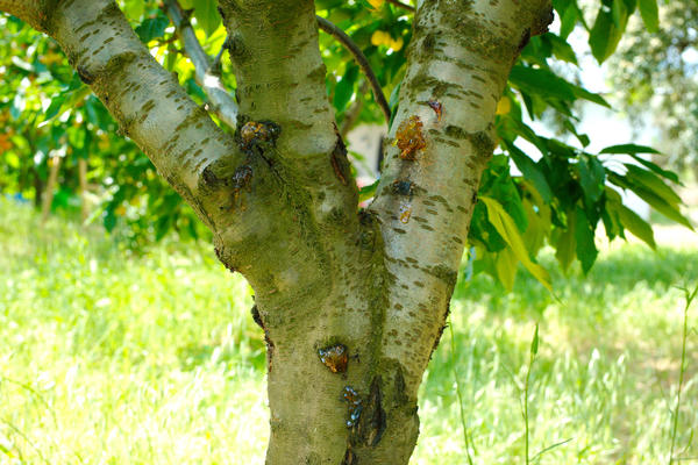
Q: How long is it, the dried sap drip at column 410, row 137?
1. 5.1 cm
2. 10.5 cm
A: 1
Q: Roughly how long would you say the green leaf at column 550, row 85 is?
1. 13.4 cm
2. 9.0 cm
A: 1
Q: i need the depth for the thin twig at column 358, row 61
1. 115.9 cm
2. 66.3 cm
A: 1
Q: Would the dried sap drip at column 410, row 137 go between two walls 7 cm apart?
1. Yes
2. No
A: 1
